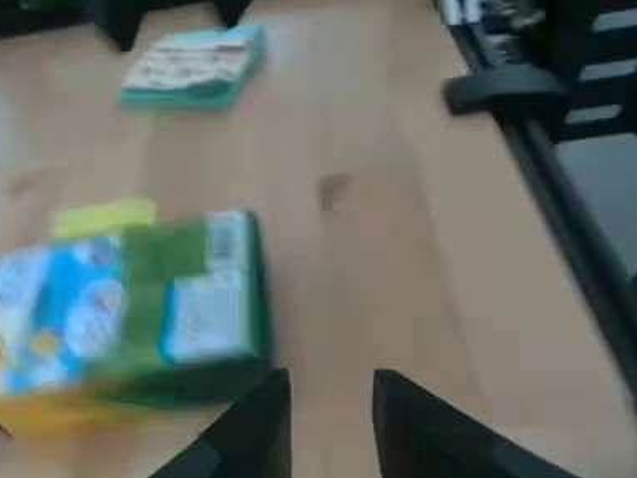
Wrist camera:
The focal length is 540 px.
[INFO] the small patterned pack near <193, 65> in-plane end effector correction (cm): 7.0 left, 8.1 up
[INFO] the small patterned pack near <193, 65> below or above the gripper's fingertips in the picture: above
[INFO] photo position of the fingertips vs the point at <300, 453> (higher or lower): higher
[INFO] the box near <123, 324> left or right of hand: left
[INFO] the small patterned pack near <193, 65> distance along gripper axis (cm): 28.1
